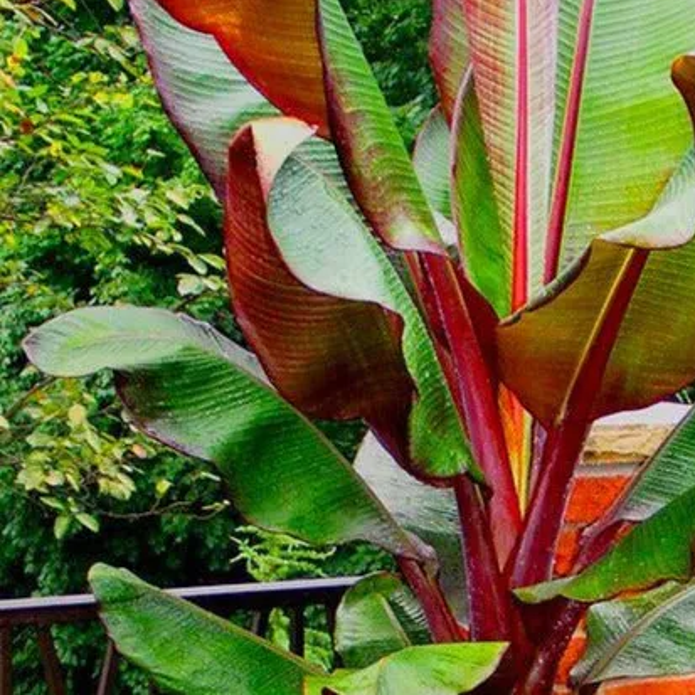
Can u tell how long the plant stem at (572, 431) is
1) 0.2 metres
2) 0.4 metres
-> 2) 0.4 metres
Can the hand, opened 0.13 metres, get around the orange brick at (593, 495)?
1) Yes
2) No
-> 1) Yes
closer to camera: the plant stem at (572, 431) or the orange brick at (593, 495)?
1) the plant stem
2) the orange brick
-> 1) the plant stem
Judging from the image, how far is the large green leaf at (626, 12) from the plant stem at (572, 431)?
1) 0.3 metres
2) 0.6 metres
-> 2) 0.6 metres
